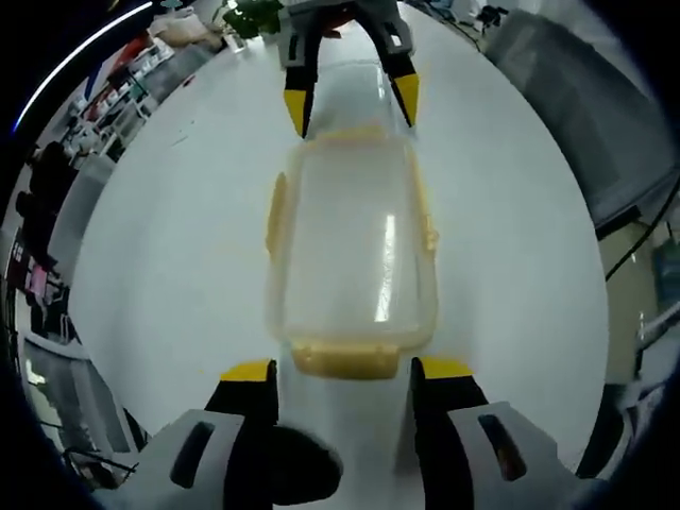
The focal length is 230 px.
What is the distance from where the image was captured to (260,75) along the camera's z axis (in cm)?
33.2

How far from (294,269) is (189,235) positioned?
14.0 centimetres

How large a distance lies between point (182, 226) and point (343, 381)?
23.3 cm

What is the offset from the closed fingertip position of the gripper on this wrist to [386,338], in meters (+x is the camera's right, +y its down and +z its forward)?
(0.028, 0.001, 0.009)

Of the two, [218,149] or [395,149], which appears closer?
[395,149]

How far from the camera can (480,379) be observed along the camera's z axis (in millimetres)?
111

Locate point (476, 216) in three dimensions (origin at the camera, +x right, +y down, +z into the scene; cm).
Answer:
(10.0, -3.1, 15.0)

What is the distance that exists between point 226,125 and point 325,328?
1.066 ft

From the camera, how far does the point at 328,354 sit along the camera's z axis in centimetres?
12.1

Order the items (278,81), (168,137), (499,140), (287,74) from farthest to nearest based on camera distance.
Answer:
(168,137)
(278,81)
(499,140)
(287,74)

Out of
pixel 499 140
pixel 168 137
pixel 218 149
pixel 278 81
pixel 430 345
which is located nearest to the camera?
pixel 430 345

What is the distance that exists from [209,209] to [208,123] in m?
0.23

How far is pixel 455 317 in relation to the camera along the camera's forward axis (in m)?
0.13

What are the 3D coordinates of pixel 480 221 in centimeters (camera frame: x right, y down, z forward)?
(10.2, -2.6, 14.7)

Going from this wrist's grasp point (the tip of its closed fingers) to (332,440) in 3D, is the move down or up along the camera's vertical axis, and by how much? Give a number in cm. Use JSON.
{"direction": "down", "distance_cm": 7.3}

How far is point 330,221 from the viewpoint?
0.17m

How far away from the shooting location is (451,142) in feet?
0.58

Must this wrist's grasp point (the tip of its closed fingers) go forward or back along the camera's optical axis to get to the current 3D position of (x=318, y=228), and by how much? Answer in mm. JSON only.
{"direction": "forward", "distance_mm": 45}

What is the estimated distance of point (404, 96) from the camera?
0.15 m

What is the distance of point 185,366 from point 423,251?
227mm

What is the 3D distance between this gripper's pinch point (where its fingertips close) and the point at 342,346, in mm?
5

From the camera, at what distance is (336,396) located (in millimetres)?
126

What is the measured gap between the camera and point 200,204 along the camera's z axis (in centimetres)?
21.3

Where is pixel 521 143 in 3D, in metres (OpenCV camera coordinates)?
(0.189, -0.121, 0.165)

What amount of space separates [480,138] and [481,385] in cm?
21.8

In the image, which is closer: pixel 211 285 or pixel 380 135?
pixel 211 285

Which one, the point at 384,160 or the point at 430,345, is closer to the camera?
the point at 430,345
